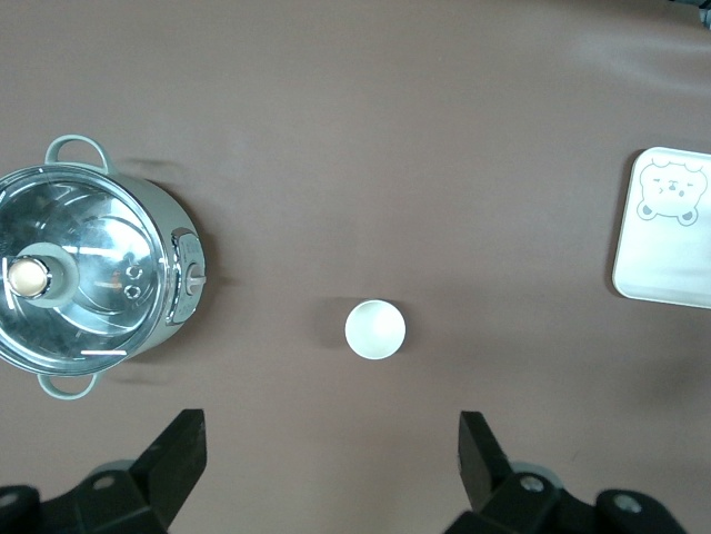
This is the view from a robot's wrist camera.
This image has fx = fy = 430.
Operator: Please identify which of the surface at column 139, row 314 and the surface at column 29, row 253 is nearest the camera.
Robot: surface at column 29, row 253
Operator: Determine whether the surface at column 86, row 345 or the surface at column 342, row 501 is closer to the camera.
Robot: surface at column 86, row 345
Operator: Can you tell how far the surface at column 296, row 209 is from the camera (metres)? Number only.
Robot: 0.619
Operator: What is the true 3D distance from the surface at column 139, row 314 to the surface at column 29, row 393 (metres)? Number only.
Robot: 0.241
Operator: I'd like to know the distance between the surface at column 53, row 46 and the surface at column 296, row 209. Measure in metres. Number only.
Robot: 0.399
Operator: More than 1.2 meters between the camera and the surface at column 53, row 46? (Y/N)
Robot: N
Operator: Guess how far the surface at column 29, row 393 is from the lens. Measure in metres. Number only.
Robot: 0.631
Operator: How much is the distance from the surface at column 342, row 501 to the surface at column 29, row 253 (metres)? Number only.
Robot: 0.536
